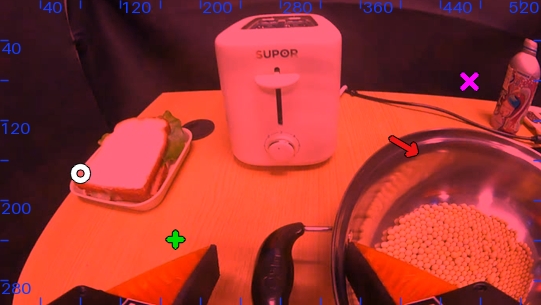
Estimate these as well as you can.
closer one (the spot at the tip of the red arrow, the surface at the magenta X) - The spot at the tip of the red arrow
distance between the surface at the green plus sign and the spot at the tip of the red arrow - 9.0 inches
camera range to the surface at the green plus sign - 8.1 inches
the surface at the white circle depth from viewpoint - 9.1 inches
